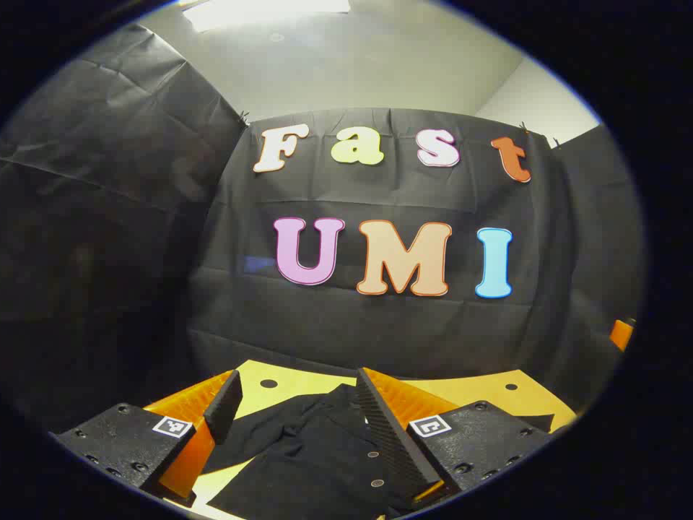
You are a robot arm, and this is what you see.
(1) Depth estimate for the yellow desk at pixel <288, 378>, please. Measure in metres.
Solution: 0.605 metres.
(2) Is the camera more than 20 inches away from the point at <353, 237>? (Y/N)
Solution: Y
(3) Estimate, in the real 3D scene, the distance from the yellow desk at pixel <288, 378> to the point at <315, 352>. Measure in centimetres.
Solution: approx 22.9 centimetres
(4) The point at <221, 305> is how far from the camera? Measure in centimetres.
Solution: 88.2 centimetres.
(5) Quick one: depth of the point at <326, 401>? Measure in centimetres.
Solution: 48.5 centimetres from the camera.
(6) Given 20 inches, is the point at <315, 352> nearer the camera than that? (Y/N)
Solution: N
